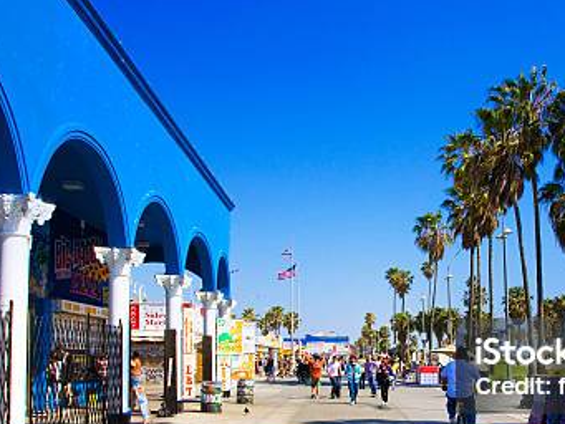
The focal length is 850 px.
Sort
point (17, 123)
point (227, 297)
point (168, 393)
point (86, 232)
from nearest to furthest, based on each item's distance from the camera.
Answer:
point (17, 123) → point (168, 393) → point (86, 232) → point (227, 297)

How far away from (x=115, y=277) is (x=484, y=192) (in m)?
23.7

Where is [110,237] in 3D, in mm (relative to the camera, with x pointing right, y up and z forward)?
(-3660, -561, 18607)

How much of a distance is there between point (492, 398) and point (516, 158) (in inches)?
393

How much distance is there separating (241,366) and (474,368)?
54.4ft

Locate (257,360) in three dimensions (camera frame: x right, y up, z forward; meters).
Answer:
(-2.20, -13.22, 75.70)

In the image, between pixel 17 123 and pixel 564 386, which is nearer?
pixel 17 123

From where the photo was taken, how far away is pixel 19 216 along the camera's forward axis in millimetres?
12830

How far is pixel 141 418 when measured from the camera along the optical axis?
19442 millimetres

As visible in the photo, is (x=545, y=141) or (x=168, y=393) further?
(x=545, y=141)

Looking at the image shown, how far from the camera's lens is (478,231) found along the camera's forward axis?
42.6m

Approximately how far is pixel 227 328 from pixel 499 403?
31.6 feet

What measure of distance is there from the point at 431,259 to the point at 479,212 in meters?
38.4

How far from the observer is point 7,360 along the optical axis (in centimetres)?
1248

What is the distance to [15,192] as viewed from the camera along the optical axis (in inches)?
509

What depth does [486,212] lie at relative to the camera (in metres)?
40.0

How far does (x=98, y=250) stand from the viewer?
733 inches

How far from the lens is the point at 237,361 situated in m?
30.3

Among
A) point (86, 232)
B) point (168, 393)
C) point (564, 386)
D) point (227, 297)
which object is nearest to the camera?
point (564, 386)

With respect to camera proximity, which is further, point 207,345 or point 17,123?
point 207,345

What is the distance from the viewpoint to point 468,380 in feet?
47.6

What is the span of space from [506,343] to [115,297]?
948 cm

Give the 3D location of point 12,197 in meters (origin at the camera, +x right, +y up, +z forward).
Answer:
(-3.90, 0.19, 12.80)
